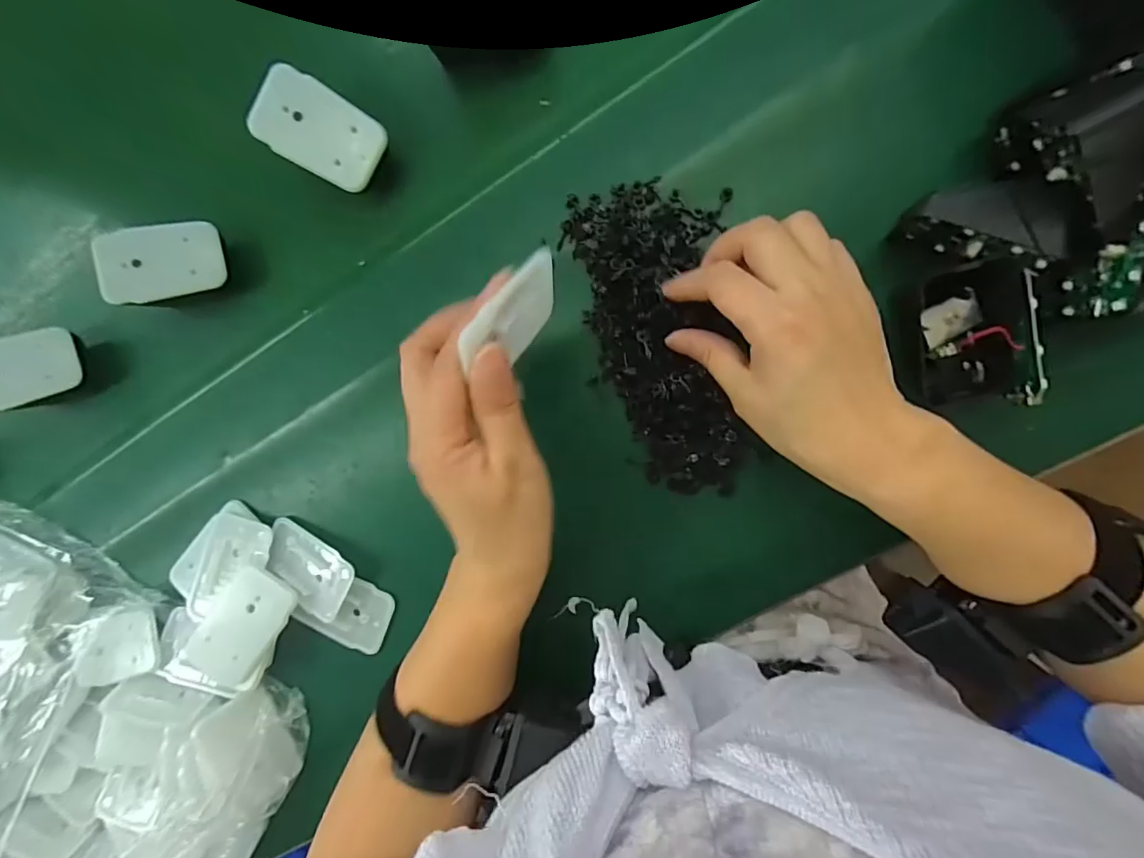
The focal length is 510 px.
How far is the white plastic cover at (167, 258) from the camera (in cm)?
30.0
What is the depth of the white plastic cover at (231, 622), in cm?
31.8
